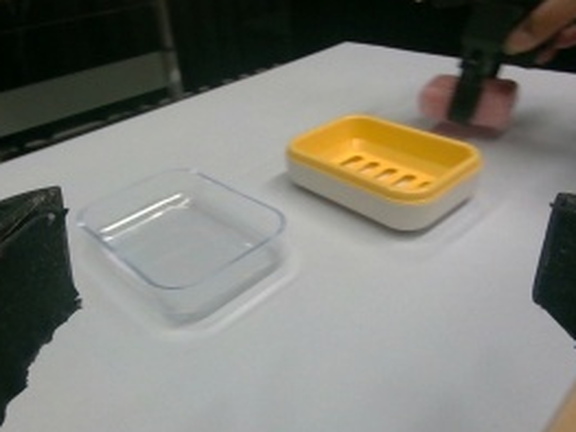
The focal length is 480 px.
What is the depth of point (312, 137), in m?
0.390
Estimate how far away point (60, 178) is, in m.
0.448
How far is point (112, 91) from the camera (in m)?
1.889
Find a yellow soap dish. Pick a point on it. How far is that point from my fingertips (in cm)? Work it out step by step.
Where the fingertips would meet: pixel (299, 222), depth ~ 11.4 cm
Yellow soap dish: pixel (384, 165), depth ~ 38.6 cm
Forward = object depth - fingertip depth = 38.6 - 11.4 = 27.2 cm
Right of the fingertips ~ 9.2 cm
Down from the fingertips ~ -2.8 cm
Distance = sqrt(forward**2 + right**2 + down**2) = sqrt(27.2**2 + 9.2**2 + (-2.8)**2) = 28.8 cm
